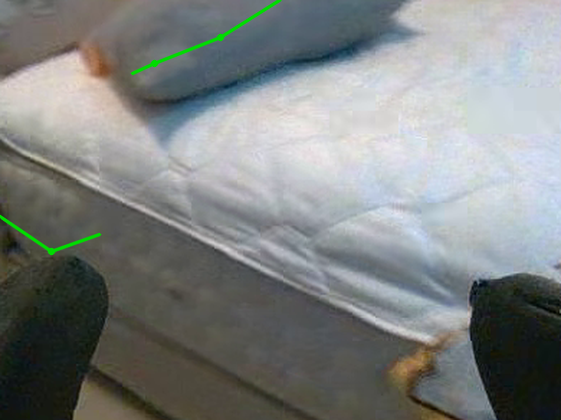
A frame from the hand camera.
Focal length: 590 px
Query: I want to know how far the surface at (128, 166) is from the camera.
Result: approximately 0.724 meters
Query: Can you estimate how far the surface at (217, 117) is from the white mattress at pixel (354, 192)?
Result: approximately 0.236 meters
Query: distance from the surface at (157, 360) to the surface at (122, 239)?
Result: approximately 0.233 meters
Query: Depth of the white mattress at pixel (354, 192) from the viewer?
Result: approximately 0.563 meters
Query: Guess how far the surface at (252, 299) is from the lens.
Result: approximately 0.643 meters
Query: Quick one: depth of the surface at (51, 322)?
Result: approximately 0.077 meters
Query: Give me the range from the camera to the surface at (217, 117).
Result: approximately 0.722 meters
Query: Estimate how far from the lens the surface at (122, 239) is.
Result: approximately 0.784 meters
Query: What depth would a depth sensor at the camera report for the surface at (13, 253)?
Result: approximately 1.115 meters
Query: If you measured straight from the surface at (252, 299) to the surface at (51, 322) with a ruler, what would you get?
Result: approximately 0.572 meters
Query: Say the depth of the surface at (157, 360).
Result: approximately 0.905 meters
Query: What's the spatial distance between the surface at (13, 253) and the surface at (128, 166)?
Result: approximately 0.532 meters
